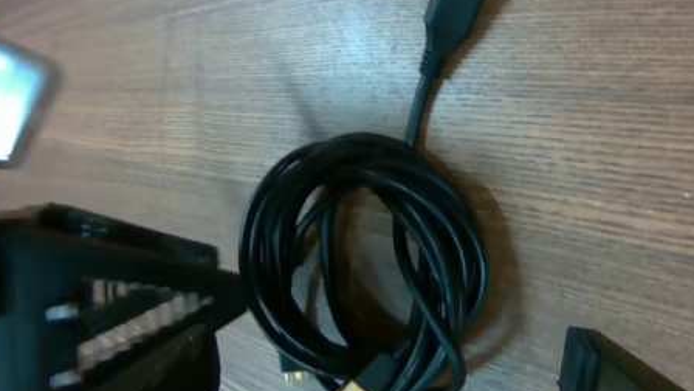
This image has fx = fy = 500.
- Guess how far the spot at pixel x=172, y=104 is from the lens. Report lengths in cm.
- Around 34.8 cm
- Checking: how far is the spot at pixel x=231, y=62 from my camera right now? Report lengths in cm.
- Around 30.9 cm
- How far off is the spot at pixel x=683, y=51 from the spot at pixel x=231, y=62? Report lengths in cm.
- Around 24.0 cm
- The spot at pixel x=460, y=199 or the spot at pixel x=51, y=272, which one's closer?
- The spot at pixel x=51, y=272
